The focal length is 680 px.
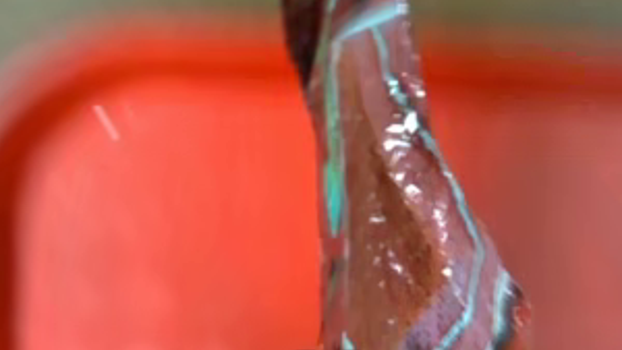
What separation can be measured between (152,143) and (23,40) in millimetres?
39

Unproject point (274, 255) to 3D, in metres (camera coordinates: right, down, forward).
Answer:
(-0.009, 0.020, 0.166)

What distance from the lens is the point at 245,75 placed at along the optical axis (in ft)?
0.530

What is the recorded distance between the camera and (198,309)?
16.6cm

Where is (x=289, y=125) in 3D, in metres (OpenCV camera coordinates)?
(-0.005, -0.012, 0.164)

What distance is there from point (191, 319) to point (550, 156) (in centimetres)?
9.9

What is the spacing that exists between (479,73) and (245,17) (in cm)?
6.0

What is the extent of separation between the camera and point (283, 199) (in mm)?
165

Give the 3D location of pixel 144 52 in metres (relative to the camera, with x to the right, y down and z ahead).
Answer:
(-0.040, -0.029, 0.160)

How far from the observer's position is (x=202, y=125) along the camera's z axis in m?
0.161

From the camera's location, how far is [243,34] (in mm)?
163

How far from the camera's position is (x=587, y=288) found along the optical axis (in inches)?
6.90

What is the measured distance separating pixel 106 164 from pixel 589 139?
121 mm

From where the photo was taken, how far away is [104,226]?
0.162 metres

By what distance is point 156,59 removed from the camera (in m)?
0.160

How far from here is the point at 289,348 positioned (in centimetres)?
16.9

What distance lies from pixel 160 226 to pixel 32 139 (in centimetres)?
3.6
